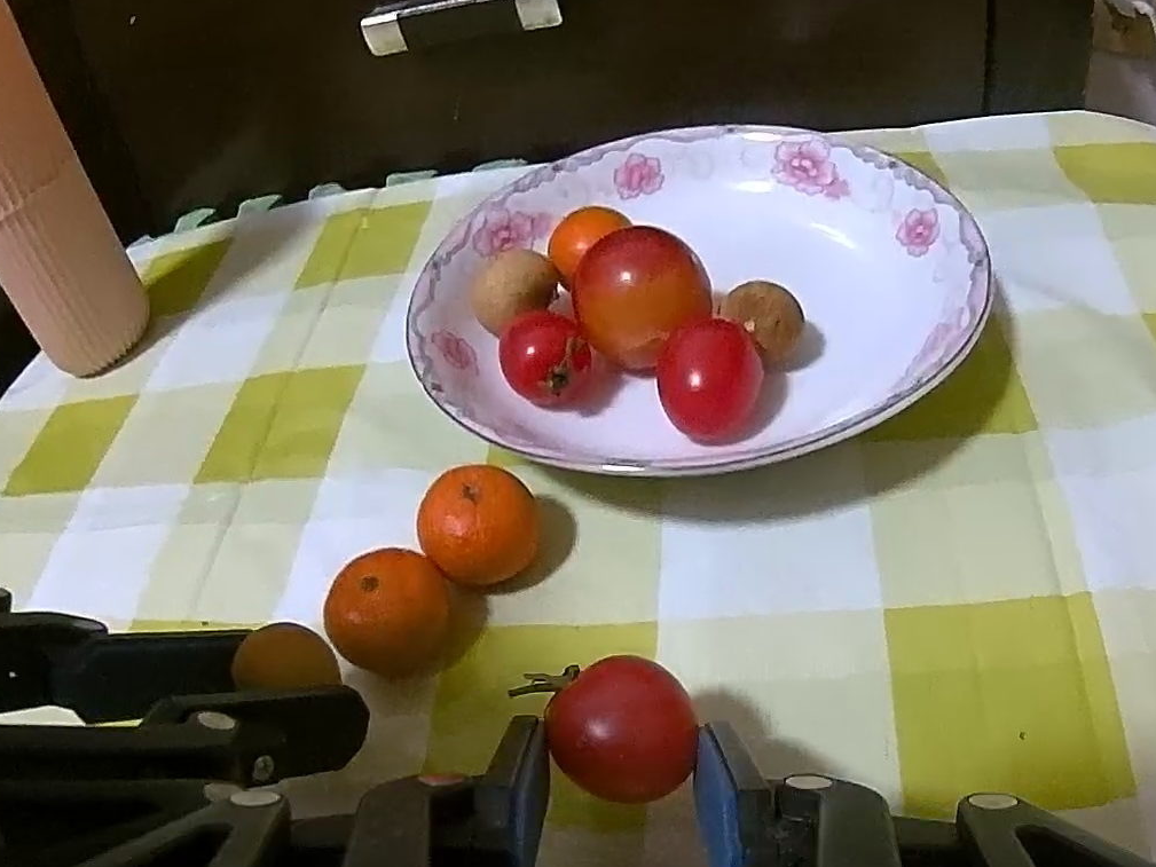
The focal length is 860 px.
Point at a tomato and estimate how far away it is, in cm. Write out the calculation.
Pixel: (621, 727)
Endpoints: (569, 683), (684, 781)
Apparent span = √((684 - 569)² + (781 - 683)²) = 151 px
Actual span ≈ 2.6 cm
Depth = focal length × actual span / apparent span = 860 × 2.6 / 151 = 14.8 cm
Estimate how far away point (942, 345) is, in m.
0.219
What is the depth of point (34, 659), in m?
0.147
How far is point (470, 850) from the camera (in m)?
0.096
